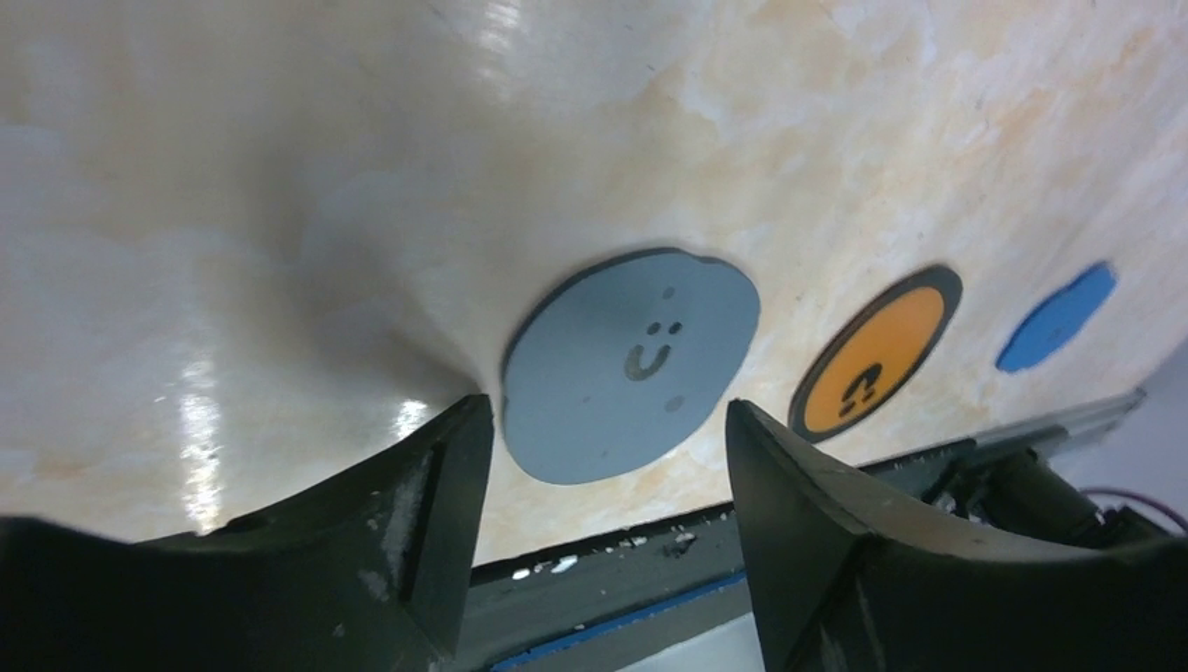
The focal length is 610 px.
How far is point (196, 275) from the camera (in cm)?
9.8
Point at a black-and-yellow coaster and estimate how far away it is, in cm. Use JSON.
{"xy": [872, 357], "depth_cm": 24.3}
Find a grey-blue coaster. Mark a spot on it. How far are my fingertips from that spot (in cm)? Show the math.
Where the fingertips would meet: at (603, 414), depth ≈ 14.9 cm
Grey-blue coaster: at (629, 346), depth ≈ 16.2 cm
Forward = object depth - fingertip depth = 16.2 - 14.9 = 1.3 cm
Right of the fingertips ≈ 0.7 cm
Down from the fingertips ≈ -1.7 cm
Total distance = √(forward² + right² + down²) = √(1.3² + 0.7² + (-1.7)²) = 2.3 cm
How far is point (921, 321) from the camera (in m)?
0.246
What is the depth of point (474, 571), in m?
0.201
